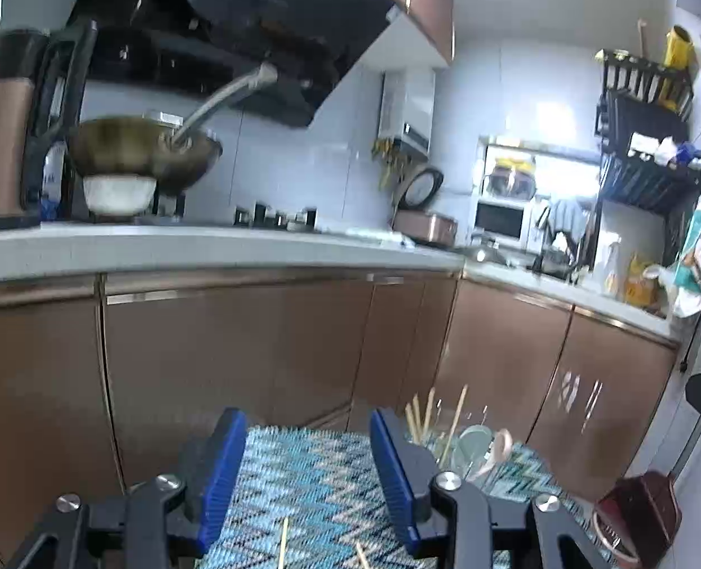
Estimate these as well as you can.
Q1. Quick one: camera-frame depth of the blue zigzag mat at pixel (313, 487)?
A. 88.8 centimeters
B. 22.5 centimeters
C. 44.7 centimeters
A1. C. 44.7 centimeters

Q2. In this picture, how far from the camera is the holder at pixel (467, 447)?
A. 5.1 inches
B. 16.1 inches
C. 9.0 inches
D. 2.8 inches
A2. B. 16.1 inches

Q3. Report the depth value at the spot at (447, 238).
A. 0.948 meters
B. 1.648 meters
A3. B. 1.648 meters

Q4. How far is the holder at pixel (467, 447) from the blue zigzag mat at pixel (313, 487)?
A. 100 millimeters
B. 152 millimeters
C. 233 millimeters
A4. C. 233 millimeters

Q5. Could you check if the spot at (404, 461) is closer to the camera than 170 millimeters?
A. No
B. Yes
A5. B. Yes

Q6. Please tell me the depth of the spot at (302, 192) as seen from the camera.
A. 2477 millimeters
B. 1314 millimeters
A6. B. 1314 millimeters

